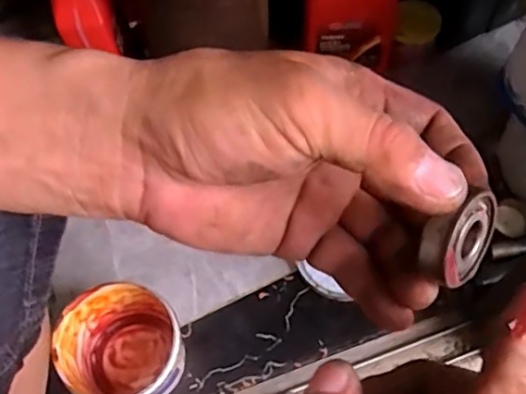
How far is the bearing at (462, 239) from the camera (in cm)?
22.8
